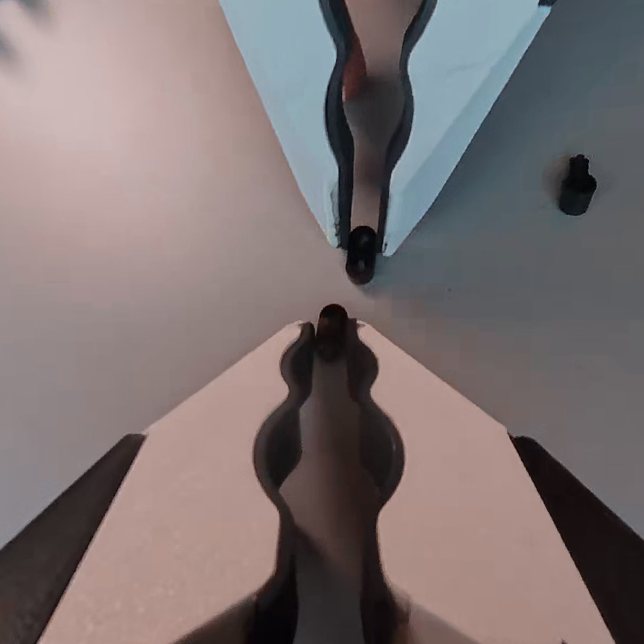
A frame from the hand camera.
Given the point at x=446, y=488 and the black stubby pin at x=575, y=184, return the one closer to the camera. the point at x=446, y=488
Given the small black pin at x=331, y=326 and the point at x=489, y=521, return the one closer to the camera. the point at x=489, y=521
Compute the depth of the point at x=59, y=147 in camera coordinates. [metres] 0.188 metres
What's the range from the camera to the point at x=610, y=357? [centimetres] 14.5 centimetres
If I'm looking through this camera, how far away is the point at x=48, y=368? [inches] 6.6 inches
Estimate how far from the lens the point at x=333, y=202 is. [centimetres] 14.4 centimetres
